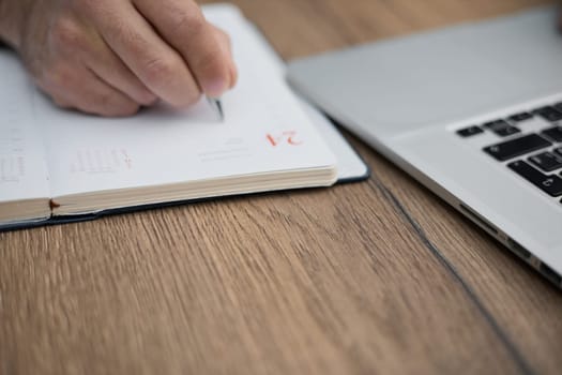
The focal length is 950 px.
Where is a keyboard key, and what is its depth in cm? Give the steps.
Position in the image: (517, 147)
Opposite edges: (486, 152), (547, 140)
Size in pixels = √((547 - 486)² + (152 - 140)²) = 62 px
True size ≈ 2.9 cm
Distance = focal length × true size / size in pixels = 950 × 2.9 / 62 = 44.4 cm
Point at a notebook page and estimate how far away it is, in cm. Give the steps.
Position in the image: (187, 134)
Opposite edges: (48, 160), (303, 113)
Size in pixels = √((303 - 48)² + (160 - 113)²) = 259 px
True size ≈ 12.1 cm
Distance = focal length × true size / size in pixels = 950 × 12.1 / 259 = 44.4 cm
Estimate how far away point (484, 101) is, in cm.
48.8
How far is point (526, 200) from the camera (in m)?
0.41
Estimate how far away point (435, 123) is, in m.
0.47
